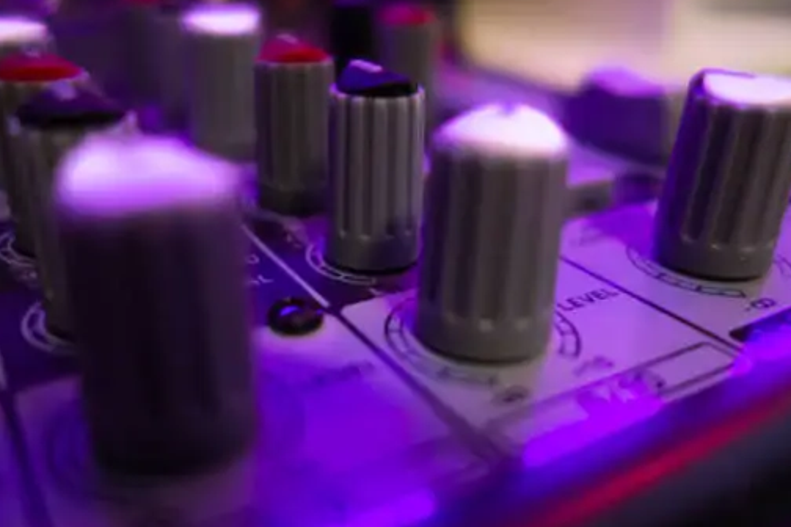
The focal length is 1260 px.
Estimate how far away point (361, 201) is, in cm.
8.2
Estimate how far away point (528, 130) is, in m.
0.068
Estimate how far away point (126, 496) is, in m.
0.063
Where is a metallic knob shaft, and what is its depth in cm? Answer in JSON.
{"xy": [157, 301], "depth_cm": 5.9}
